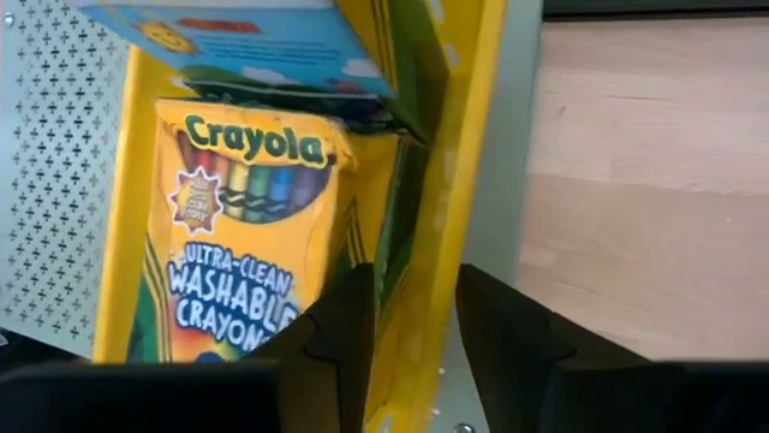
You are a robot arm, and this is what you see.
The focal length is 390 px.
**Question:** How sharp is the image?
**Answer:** Slightly soft and blurry

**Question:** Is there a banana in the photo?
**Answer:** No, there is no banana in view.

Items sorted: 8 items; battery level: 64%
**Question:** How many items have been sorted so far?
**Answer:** 8 items have been sorted so far.

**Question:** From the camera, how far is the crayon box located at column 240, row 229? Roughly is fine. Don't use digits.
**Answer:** One hundred fifteen millimetres.

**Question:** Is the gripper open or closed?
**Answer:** Open

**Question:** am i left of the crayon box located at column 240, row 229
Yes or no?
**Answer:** No.

